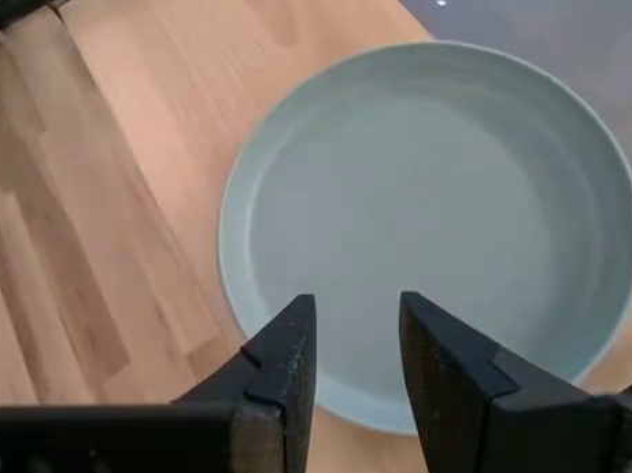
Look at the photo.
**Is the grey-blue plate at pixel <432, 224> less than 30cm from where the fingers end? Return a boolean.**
True

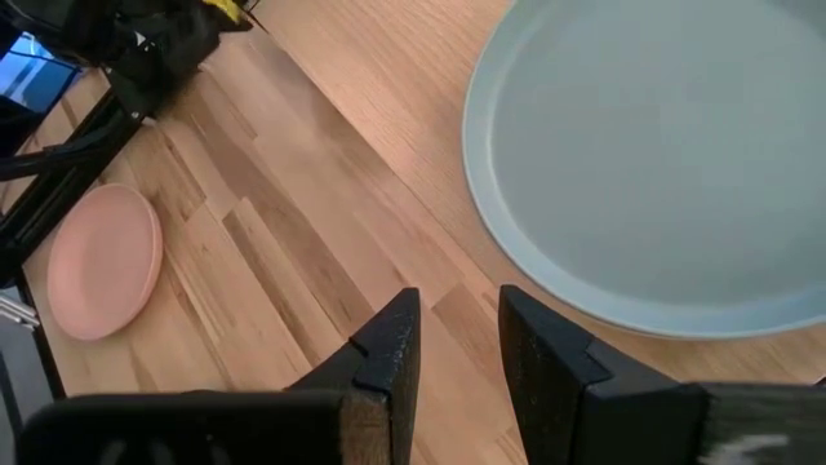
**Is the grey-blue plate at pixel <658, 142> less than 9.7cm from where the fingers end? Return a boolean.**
False

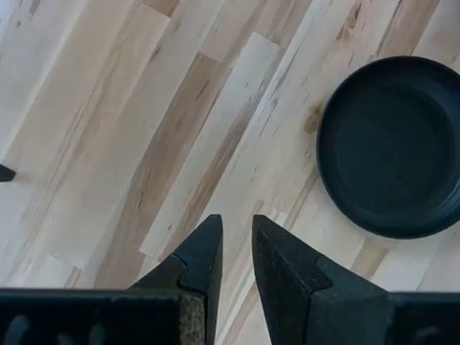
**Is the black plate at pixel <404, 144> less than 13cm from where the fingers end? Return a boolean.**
False

